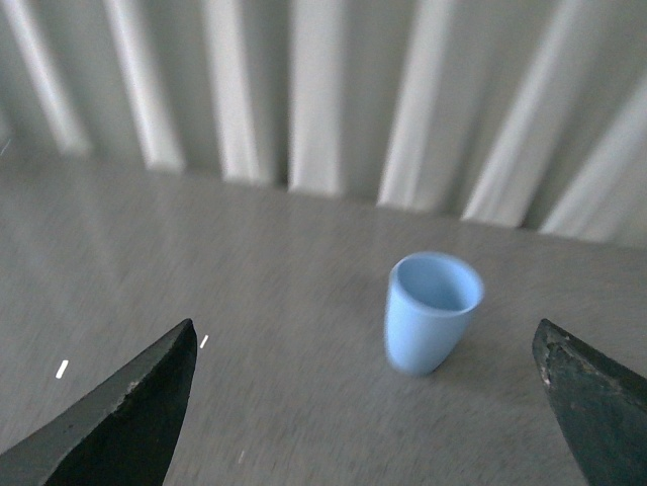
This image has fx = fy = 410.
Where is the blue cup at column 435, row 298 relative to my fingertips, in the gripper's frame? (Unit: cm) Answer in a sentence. The TCP reaches the blue cup at column 435, row 298 after a tool-frame translation of 10 cm to the right, 18 cm down and 25 cm forward.
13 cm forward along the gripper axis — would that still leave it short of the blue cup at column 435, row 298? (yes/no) Yes
